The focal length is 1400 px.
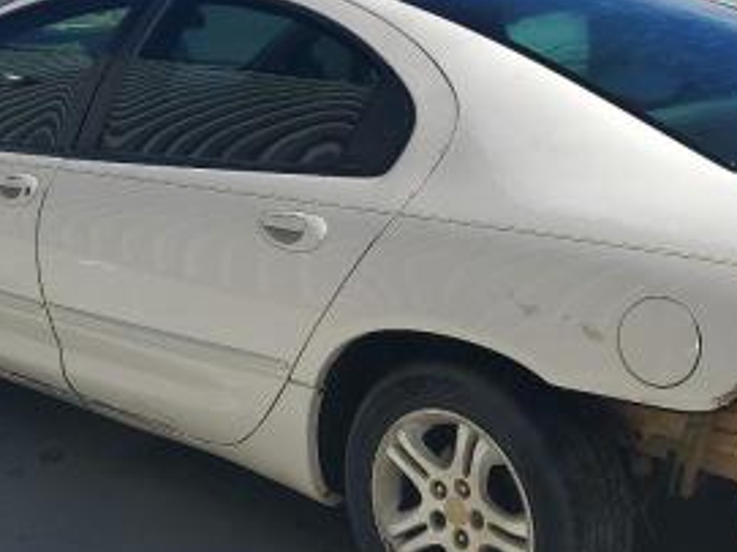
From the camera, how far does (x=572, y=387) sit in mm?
2682

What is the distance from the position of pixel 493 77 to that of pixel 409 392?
0.70 m

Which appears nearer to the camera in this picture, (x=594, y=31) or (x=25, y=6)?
(x=594, y=31)

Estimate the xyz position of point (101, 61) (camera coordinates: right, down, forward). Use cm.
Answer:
(-72, -58, 387)

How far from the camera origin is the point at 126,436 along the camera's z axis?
4499 millimetres

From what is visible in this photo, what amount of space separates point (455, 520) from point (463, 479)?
0.11 metres

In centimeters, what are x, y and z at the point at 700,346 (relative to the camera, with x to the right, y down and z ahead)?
(60, 13, 249)

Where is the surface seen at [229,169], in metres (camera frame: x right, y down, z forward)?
(-0.33, -0.26, 3.41)

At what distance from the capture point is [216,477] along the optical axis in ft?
13.7

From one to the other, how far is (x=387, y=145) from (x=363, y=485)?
77 cm

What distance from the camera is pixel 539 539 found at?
2819 mm

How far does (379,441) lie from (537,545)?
0.45 m

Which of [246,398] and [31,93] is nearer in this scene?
[246,398]

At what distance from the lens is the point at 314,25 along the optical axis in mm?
3383

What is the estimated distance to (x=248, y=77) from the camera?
350cm

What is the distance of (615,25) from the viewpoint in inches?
133

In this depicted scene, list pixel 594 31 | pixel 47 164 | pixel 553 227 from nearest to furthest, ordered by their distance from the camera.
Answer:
pixel 553 227, pixel 594 31, pixel 47 164

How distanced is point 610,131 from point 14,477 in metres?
2.23

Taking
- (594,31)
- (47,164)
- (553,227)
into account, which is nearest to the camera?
(553,227)

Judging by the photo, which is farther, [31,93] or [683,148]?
[31,93]

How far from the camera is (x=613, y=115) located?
2873 millimetres

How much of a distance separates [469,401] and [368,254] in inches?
15.9

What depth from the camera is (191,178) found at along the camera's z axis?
11.4 ft
